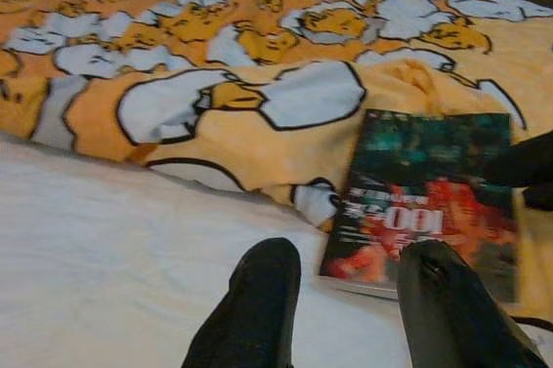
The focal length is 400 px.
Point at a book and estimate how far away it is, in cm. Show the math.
Location: (415, 186)
Edges: (342, 201), (513, 208)
Apparent span = sqrt((513 - 342)**2 + (208 - 201)**2) = 171 px
Actual span ~ 13.5 cm
Depth = focal length * actual span / apparent span = 400 * 13.5 / 171 = 31.6 cm
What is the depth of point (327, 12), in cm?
70.2
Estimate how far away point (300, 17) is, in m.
0.691
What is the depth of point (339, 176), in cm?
35.9
